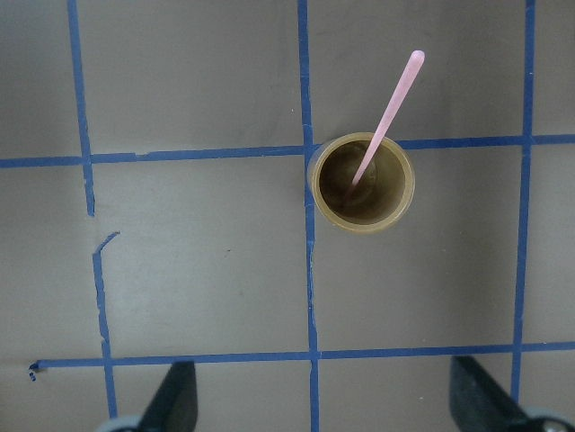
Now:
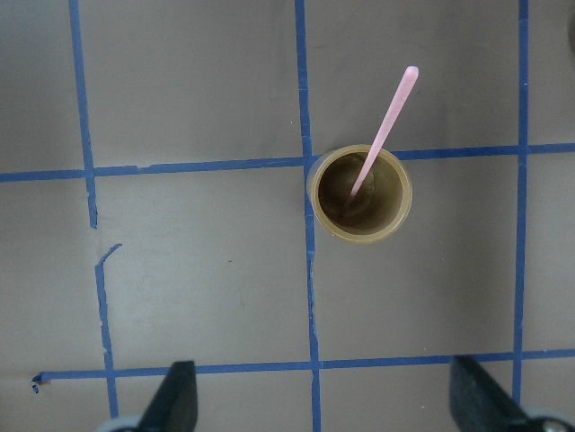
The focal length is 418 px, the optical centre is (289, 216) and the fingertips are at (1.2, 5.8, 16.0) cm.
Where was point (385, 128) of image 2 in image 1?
[389, 115]
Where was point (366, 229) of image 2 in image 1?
[367, 218]
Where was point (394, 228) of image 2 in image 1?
[396, 218]
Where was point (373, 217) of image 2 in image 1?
[374, 207]
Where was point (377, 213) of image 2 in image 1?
[379, 203]
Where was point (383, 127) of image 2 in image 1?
[386, 115]
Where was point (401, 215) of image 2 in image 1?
[403, 205]
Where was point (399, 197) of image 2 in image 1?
[401, 187]
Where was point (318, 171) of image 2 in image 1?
[319, 160]
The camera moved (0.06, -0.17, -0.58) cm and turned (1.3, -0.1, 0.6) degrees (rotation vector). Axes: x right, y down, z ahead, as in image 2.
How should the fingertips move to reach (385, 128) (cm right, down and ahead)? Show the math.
In image 1: (389, 115)
Lens distortion: small
Without the rotation = (389, 115) rotated by (-1.3, 0.1, -0.6) degrees = (388, 124)
Shift in y = 124 - 128 = -4 px, too small to triangulate
Depth by eye ≈ 29.7 cm
Right of the camera = (x - centre x) · depth / focal length = (385 - 289) · 29.7 / 418 = 6.8 cm
Down from the camera = (y - centre y) · depth / focal length = (128 - 216) · 29.7 / 418 = -6.3 cm
From the fingertips = (right, down, depth) - fingertips = (6.8, -6.3, 29.7) - (1.2, 5.8, 16.0) = (5.6, -12.1, 13.7) cm
Would the fingertips close on that exact spot? no
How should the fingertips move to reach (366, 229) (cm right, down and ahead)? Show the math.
In image 1: (367, 218)
Lens distortion: small
Without the rotation = (367, 218) rotated by (-1.3, 0.1, -0.6) degrees = (368, 227)
Shift in x = 368 - 366 = 2 px, too small to triangulate
Depth by eye ≈ 37.9 cm
Right of the camera = (x - centre x) · depth / focal length = (366 - 289) · 37.9 / 418 = 7.0 cm
Down from the camera = (y - centre y) · depth / focal length = (229 - 216) · 37.9 / 418 = 1.2 cm
From the fingertips = (right, down, depth) - fingertips = (7.0, 1.2, 37.9) - (1.2, 5.8, 16.0) = (5.8, -4.6, 21.9) cm
Would the fingertips close on that exact spot? no
